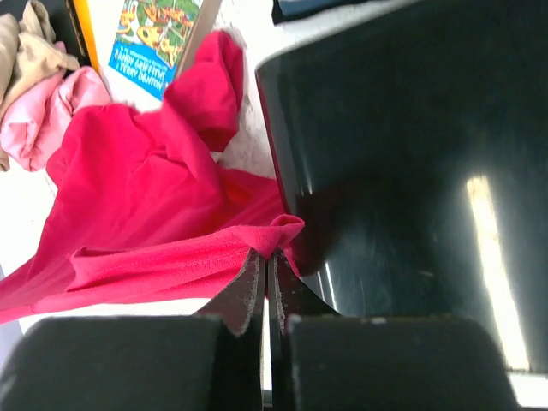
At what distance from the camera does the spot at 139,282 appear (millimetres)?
175mm
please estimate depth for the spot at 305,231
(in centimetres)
20cm
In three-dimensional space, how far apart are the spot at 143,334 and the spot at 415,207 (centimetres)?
16cm
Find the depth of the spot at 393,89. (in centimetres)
16cm
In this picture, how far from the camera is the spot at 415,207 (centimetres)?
17cm
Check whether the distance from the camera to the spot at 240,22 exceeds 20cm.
Yes
